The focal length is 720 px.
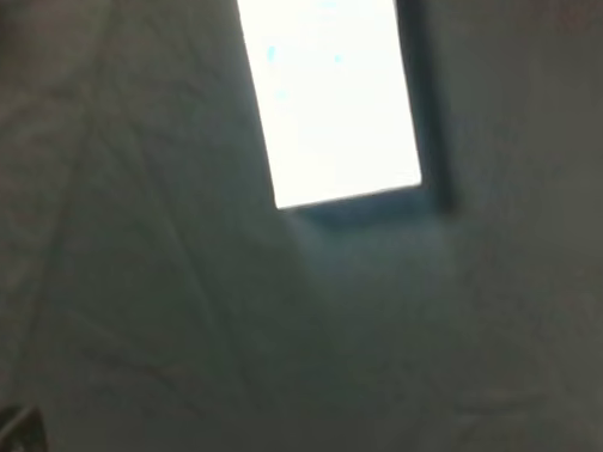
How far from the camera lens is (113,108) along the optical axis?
0.35m

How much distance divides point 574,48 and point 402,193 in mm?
99

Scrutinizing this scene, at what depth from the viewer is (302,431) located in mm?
345

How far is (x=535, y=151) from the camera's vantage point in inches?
13.10

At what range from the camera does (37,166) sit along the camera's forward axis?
35.5cm

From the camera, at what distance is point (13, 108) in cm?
35.5

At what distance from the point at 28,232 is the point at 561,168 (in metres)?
0.26

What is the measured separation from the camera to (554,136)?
1.089ft

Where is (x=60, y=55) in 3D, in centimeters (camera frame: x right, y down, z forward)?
(-11.6, -8.2, 35.3)

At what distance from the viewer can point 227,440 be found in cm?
34.9

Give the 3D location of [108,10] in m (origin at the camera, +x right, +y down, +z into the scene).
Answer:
(-0.092, -0.103, 0.350)

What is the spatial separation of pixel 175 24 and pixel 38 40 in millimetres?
67

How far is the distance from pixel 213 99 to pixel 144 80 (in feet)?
0.12

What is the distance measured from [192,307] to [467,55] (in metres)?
0.17

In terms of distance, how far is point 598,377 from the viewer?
33.2cm

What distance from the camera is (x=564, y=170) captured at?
332 millimetres

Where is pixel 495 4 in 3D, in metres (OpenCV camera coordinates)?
(0.088, -0.100, 0.333)

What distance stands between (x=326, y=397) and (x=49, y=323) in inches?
5.57
